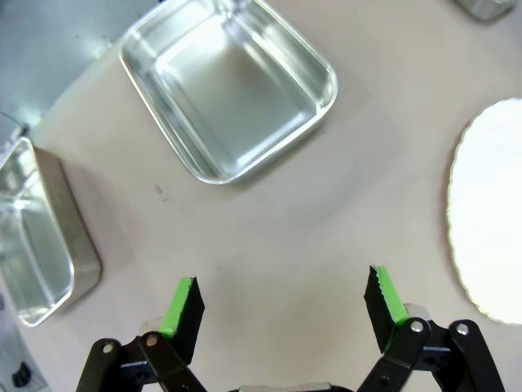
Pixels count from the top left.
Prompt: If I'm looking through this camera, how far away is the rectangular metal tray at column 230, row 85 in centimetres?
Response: 26.4

